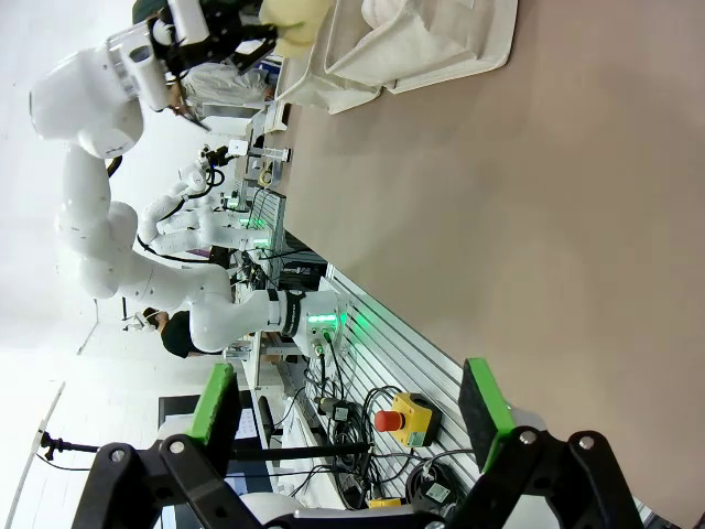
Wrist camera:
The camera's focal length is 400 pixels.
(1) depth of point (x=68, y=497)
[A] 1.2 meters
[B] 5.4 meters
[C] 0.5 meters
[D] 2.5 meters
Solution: D
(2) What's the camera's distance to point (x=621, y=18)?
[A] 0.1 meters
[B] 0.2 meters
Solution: B
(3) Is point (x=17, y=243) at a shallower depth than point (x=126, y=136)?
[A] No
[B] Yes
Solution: A
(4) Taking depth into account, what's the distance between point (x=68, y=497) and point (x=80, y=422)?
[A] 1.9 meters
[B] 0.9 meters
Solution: B
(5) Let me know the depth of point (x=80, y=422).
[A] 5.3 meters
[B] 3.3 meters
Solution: B
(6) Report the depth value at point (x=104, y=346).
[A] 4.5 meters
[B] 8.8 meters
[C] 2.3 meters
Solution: A
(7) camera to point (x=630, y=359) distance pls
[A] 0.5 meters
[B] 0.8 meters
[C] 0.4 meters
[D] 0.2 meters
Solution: D
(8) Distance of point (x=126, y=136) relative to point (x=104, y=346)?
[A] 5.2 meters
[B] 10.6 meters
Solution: A
